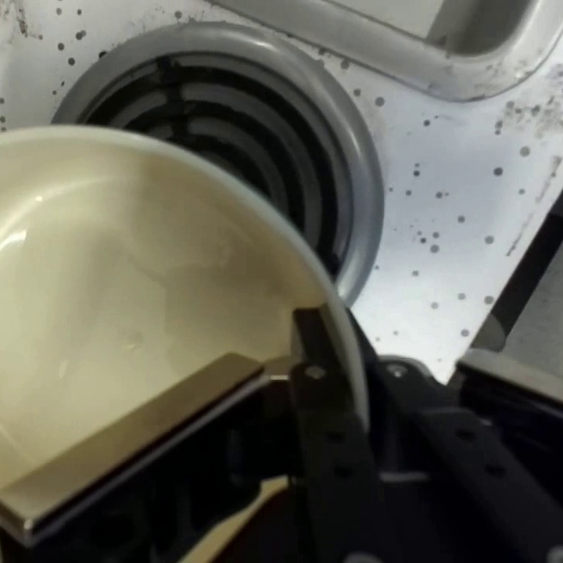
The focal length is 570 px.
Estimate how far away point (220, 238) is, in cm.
17.0
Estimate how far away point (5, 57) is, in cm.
22.5
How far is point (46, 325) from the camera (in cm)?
18.3
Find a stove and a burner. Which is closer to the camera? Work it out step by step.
Stove: at (31, 86), depth: about 22.6 cm
Burner: at (242, 125), depth: about 19.7 cm
Comparison: 19.7 < 22.6
Closer to the camera: burner
